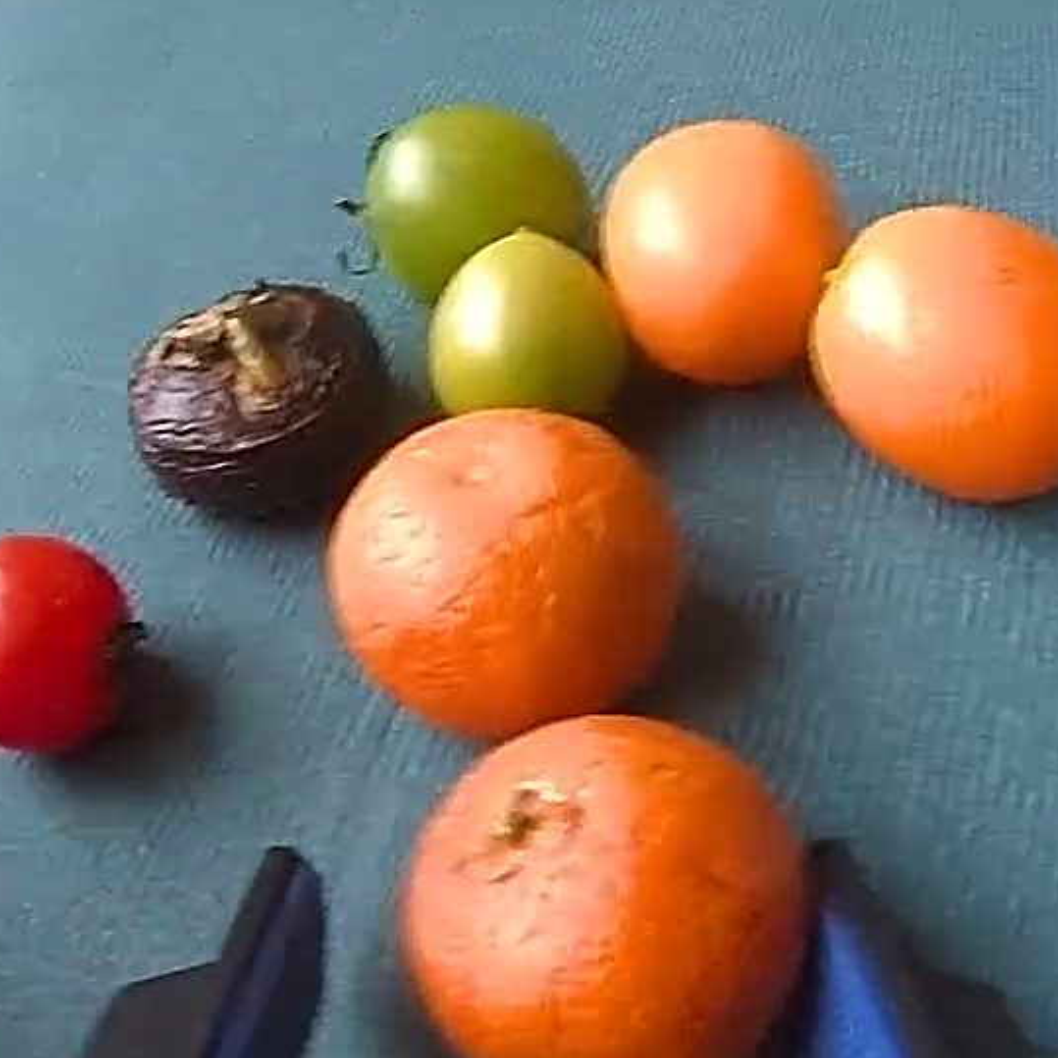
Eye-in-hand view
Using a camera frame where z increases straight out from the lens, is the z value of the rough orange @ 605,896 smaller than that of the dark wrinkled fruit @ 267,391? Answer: yes
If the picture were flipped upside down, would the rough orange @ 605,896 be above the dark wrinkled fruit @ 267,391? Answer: yes
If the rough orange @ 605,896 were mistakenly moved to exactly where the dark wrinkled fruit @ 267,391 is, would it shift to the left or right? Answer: left
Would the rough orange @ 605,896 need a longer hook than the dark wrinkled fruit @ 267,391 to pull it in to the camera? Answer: no
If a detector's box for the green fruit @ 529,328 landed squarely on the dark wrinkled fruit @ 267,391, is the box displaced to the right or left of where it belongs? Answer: left
